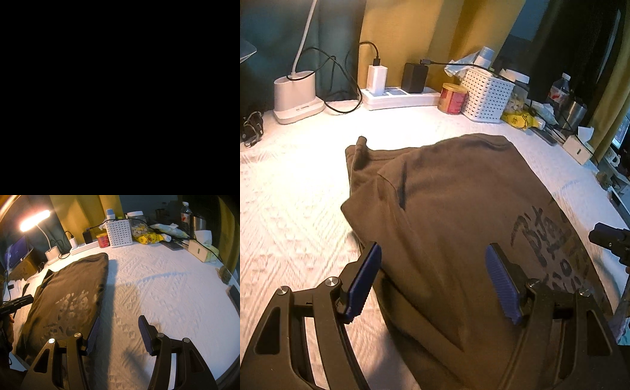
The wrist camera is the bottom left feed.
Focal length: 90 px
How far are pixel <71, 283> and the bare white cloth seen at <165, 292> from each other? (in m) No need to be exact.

Somewhere around 0.23 meters.

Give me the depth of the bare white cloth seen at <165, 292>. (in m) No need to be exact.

0.17 meters from the camera.

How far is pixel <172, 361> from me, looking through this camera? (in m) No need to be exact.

0.09 meters, roughly.

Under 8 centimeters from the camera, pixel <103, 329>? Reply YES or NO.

NO

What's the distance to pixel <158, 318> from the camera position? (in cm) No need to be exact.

About 14 centimeters from the camera.

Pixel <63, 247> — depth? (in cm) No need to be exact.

44 centimeters or so.

